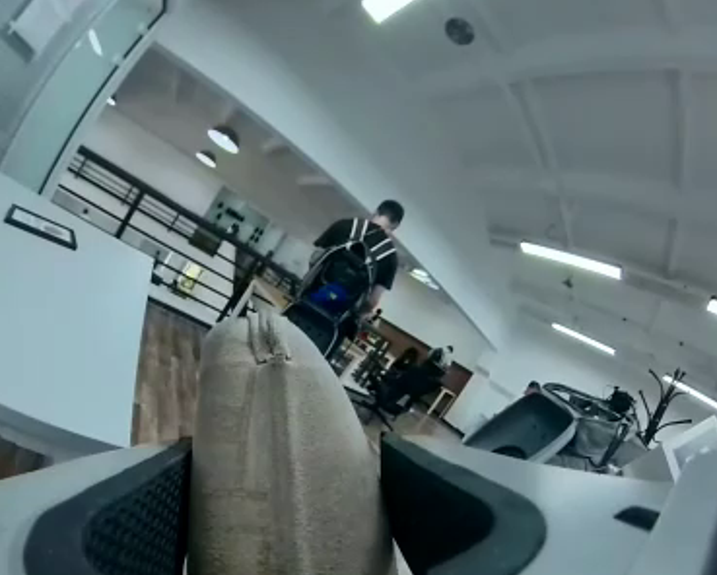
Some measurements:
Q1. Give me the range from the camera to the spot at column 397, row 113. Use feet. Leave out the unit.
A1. 11.4

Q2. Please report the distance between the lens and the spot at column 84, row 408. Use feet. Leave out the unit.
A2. 0.7

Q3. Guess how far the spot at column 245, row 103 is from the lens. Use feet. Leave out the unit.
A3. 7.9

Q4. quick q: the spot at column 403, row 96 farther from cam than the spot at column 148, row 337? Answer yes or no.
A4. yes

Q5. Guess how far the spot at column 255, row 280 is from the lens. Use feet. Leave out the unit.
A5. 9.1

